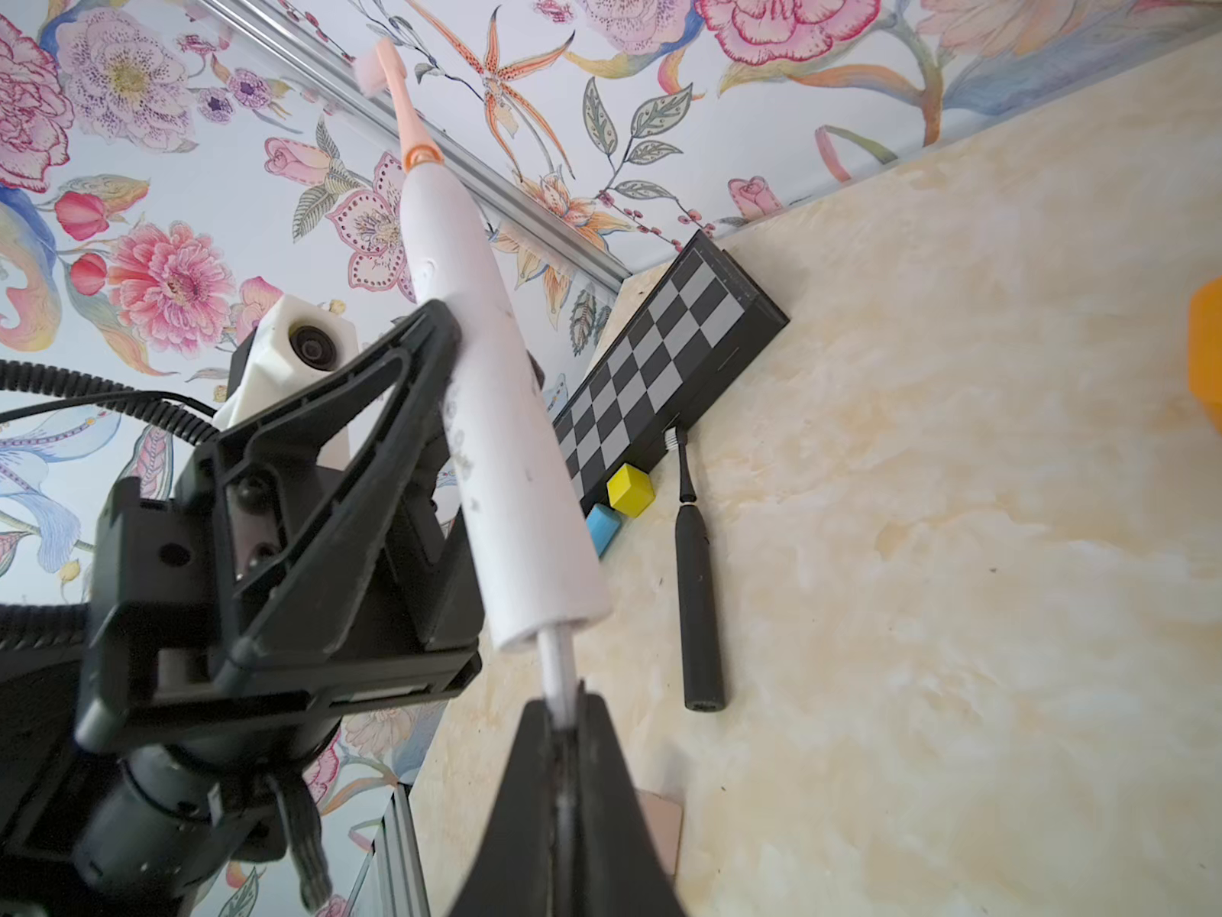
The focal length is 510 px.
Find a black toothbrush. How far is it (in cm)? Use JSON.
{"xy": [704, 695], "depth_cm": 30.4}
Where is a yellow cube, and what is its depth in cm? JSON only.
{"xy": [633, 494], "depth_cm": 45.2}
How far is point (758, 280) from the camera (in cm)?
46.0
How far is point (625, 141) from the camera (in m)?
0.514
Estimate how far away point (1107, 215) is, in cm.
24.7
